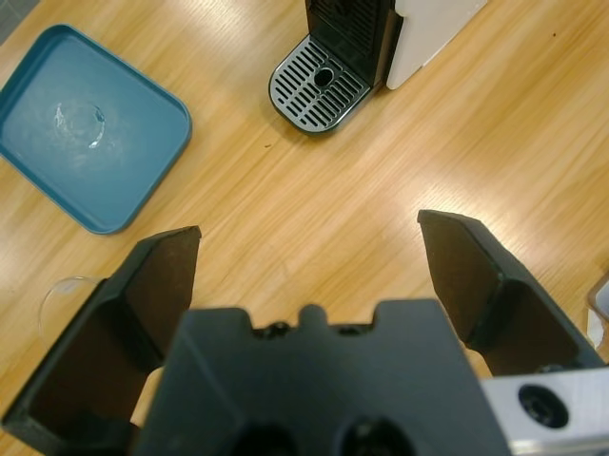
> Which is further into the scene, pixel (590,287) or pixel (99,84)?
pixel (99,84)
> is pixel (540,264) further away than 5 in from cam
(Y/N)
Y
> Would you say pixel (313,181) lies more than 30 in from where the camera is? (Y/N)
N
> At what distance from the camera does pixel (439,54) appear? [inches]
11.4 in
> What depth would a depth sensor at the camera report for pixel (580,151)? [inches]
10.7 in
